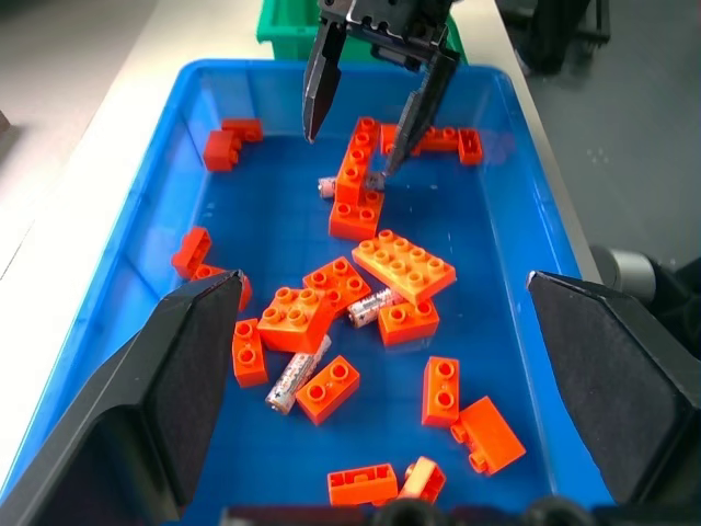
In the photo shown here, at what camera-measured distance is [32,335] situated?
0.237 m

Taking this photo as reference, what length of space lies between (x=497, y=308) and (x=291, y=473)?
14.4cm

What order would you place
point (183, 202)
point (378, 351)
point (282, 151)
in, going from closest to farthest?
point (378, 351)
point (183, 202)
point (282, 151)

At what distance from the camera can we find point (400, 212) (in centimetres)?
29.3

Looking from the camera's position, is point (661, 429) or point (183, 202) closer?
point (661, 429)

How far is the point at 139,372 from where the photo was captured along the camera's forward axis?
6.2 cm

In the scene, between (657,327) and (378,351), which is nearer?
(657,327)

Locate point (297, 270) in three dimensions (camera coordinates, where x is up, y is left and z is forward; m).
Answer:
(-0.003, 0.032, 0.266)

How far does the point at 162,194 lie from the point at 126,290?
66 mm

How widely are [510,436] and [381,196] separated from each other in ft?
0.506

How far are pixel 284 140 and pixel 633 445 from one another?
0.304 metres

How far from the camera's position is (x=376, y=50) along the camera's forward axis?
0.249 m

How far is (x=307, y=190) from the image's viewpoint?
30.2 centimetres

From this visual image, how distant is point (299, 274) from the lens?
0.869 ft

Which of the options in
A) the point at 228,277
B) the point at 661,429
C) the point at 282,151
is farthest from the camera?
the point at 282,151

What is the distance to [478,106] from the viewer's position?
31.4cm

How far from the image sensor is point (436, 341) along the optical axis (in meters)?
0.240

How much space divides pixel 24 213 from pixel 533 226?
0.325m

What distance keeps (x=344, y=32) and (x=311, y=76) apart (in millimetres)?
32

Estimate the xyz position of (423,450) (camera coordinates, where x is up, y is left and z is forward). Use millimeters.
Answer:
(-90, -35, 207)

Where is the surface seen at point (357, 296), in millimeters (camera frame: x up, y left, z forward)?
(-18, -4, 245)

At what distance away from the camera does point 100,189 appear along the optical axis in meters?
0.300

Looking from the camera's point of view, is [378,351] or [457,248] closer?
[378,351]
